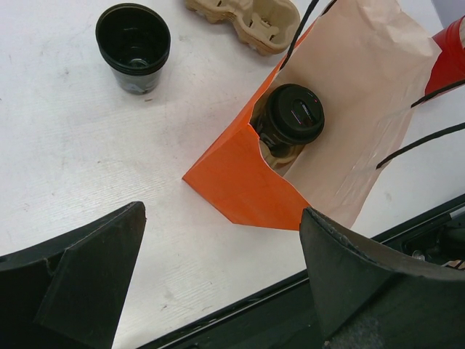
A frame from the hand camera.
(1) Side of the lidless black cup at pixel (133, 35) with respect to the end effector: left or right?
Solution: Left
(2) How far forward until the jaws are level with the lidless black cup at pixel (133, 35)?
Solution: Approx. 323mm
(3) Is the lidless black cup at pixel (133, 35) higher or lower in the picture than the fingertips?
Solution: Higher
